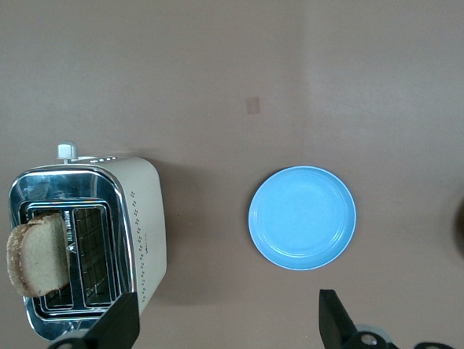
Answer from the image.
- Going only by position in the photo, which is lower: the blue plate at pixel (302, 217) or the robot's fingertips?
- The robot's fingertips.
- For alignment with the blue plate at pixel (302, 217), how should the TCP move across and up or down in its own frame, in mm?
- 108 mm right, then 42 mm down.
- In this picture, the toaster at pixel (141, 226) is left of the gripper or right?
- Left.
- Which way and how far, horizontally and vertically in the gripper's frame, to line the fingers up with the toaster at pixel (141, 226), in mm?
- 147 mm left, then 27 mm down.
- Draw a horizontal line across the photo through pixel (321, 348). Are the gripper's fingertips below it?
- No.
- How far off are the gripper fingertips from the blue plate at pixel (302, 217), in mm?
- Approx. 425 mm.
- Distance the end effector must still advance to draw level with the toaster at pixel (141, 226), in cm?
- Approx. 27.6 cm.
